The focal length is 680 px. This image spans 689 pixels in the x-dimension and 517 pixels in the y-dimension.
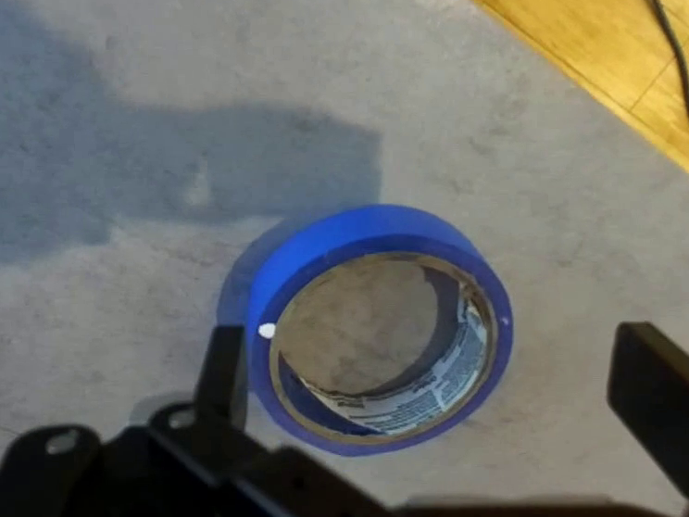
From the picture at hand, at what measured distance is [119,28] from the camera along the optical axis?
0.641 feet

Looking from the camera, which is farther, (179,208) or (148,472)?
(179,208)

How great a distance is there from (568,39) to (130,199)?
899 mm

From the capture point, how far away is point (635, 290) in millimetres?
270

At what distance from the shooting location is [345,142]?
223mm

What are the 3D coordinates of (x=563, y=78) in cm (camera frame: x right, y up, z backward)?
(7.0, 5.8, -22.6)

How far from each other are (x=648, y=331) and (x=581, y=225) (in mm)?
105

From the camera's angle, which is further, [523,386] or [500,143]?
[523,386]

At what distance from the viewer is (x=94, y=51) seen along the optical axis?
0.647ft

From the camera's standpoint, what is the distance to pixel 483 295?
0.764 ft

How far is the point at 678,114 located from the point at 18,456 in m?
1.127

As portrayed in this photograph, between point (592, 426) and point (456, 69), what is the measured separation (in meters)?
0.174

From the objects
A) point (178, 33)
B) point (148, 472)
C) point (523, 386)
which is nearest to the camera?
point (148, 472)

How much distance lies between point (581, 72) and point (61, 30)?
93.3 cm

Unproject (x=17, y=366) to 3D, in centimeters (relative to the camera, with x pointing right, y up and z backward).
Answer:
(-12.0, -3.9, -24.1)

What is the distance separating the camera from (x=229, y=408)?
12.5 centimetres

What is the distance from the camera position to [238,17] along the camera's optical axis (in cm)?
20.0

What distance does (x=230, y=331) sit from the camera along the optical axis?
0.486 feet

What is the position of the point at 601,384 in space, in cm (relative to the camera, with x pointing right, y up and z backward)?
(10.7, -5.3, -29.1)

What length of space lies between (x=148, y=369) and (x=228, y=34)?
125 millimetres

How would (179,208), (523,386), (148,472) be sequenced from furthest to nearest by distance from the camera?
(523,386) > (179,208) > (148,472)

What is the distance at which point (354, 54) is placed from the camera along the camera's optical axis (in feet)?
0.689

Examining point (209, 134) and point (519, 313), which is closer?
point (209, 134)
